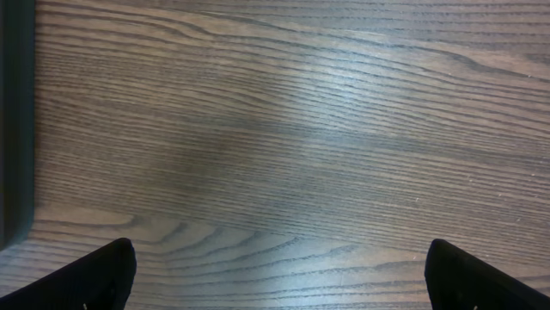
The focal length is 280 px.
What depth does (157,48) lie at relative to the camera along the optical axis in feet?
0.688

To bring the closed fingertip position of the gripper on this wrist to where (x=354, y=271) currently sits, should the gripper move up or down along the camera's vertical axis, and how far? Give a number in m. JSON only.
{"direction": "down", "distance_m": 0.064}

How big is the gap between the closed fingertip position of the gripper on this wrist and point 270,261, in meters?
0.151

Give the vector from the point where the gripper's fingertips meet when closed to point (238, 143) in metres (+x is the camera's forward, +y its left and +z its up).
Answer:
(0.125, 0.029, 0.043)

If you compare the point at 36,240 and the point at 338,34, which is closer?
the point at 338,34

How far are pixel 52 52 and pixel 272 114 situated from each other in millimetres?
176

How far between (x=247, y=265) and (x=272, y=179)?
78 millimetres

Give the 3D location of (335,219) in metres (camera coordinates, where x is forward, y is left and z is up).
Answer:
(0.228, -0.048, -0.052)

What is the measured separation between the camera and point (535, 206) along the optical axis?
0.729 feet

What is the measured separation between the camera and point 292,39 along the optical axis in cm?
20.6

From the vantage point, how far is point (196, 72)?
21.2cm

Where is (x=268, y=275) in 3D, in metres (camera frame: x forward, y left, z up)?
(0.238, 0.007, -0.103)

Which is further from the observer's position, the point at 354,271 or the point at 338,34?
the point at 354,271

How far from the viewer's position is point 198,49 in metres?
0.209

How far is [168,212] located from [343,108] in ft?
0.541

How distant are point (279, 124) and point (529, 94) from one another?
0.190 m

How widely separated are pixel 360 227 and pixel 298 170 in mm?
71

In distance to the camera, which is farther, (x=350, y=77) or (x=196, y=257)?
(x=196, y=257)

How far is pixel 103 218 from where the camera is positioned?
0.768ft

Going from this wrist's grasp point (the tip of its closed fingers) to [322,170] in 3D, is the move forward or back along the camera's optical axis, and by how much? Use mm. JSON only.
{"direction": "forward", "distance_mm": 126}

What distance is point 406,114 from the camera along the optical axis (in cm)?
21.3

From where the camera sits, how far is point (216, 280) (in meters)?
0.240

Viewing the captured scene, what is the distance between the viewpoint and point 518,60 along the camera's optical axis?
20.4cm

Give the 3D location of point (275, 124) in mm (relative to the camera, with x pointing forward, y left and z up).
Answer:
(217, 1, 24)

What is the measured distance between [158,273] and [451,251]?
23.5 cm
